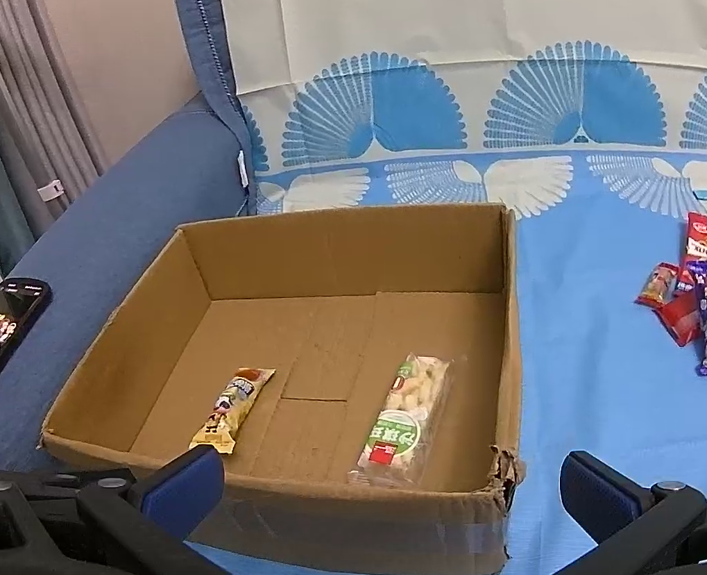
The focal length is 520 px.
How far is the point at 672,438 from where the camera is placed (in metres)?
0.36

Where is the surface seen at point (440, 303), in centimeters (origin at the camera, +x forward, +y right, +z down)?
(51.4, 8.6, 1.5)

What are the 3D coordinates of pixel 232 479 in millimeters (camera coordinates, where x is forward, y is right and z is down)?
(286, -73, 111)

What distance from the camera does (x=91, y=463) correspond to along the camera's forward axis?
32.9 cm

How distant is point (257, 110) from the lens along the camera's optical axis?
75.8 centimetres

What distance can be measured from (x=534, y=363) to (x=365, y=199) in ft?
1.27

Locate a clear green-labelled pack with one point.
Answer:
(407, 421)

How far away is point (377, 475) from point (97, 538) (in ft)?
1.00

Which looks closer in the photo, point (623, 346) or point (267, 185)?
point (623, 346)

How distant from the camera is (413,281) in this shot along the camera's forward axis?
526 mm

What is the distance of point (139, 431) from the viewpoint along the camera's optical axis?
18.03 inches

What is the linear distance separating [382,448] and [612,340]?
26.3 centimetres

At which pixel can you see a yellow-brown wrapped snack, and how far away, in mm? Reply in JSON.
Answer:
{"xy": [232, 407], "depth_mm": 417}

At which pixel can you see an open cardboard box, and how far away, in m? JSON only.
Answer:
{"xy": [508, 351], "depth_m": 0.318}

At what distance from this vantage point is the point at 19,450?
0.34 m

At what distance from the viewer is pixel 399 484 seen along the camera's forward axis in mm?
353

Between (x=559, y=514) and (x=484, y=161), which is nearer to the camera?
(x=559, y=514)

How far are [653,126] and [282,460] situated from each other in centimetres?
67.5

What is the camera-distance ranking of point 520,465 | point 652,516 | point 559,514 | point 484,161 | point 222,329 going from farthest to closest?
point 484,161 > point 222,329 > point 559,514 > point 520,465 > point 652,516

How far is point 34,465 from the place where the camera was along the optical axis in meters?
0.35
